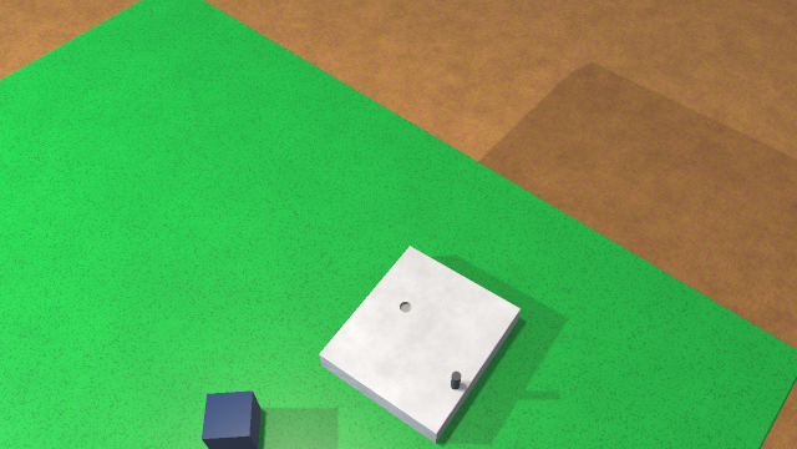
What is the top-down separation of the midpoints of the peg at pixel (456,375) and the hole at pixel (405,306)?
about 89 mm
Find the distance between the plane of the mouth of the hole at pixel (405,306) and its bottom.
about 5 mm
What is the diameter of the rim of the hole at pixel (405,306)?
about 12 mm
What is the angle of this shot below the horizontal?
about 53°
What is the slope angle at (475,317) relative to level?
about 0°
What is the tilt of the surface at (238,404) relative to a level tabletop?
about 0°
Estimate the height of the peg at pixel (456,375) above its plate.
about 20 mm
